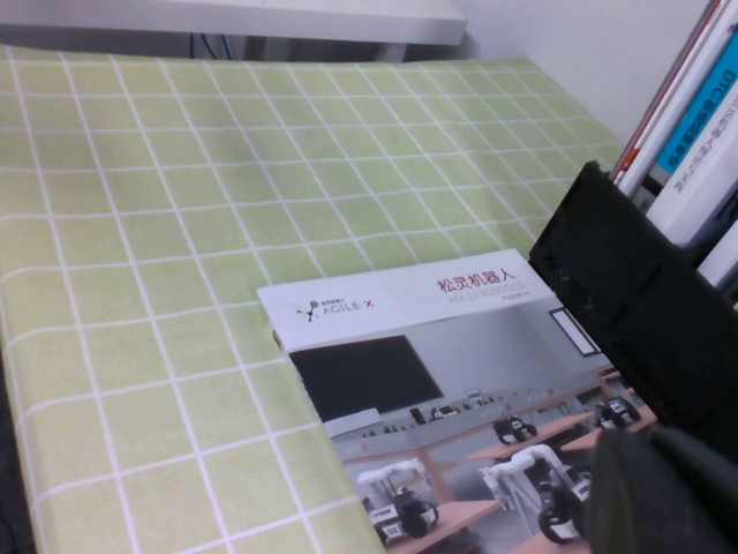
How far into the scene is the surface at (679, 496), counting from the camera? 8.9 cm
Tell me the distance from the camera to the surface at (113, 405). 37.5 cm
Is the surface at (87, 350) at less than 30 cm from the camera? No
